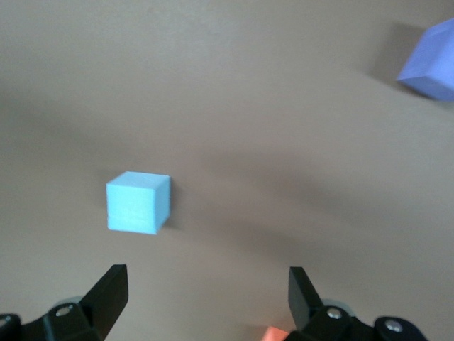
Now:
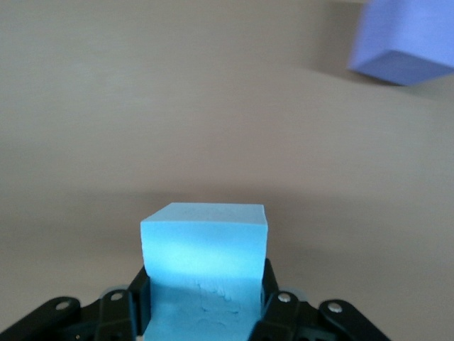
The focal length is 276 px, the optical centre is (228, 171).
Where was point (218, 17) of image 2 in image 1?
[306, 23]
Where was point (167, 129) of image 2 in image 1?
[249, 100]
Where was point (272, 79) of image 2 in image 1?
[334, 77]
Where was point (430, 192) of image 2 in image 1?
[438, 188]
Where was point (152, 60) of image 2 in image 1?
[251, 48]
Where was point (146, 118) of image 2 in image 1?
[237, 89]
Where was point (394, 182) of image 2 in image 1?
[410, 174]
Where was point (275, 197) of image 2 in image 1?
[315, 165]
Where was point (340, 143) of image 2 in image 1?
[374, 136]
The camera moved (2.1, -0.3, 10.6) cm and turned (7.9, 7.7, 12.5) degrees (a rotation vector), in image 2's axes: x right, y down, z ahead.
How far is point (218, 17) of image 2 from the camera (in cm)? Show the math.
Same point in image 1: (306, 23)
Lens distortion: small
Without the rotation = (306, 23) rotated by (-7.9, -7.7, -12.5) degrees = (237, 63)
Parallax in y = 63 - 17 = 46 px
Pixels from centre = 63 - 171 = -108 px
Depth = (focal length × move down - pixels from centre × move ahead) / parallax = (276 × (-0.3) - (-108) × 10.6) / 46 = (-82.8 - (-1144.8)) / 46 = 1062 / 46 = 23.1 cm
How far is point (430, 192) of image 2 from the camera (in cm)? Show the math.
Same point in image 1: (438, 188)
Lens distortion: small
Without the rotation = (438, 188) rotated by (-7.9, -7.7, -12.5) degrees = (389, 185)
Parallax in x = 389 - 430 = -41 px
Pixels from centre = 389 - 228 = 161 px
Depth = (focal length × move right - pixels from centre × move ahead) / parallax = (276 × 2.1 - 161 × 10.6) / (-41) = (579.6 - 1706.6) / (-41) = -1127 / (-41) = 27.5 cm
